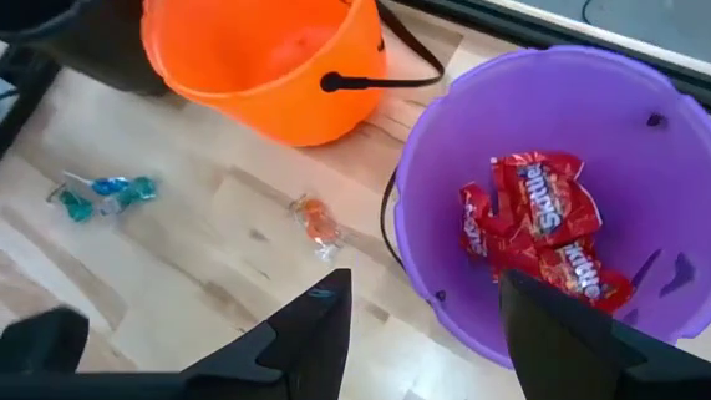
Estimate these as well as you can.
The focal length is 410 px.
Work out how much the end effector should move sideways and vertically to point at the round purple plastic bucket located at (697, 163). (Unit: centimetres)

15.1cm right, then 0.9cm up

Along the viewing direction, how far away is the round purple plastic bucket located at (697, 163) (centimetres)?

21.5cm

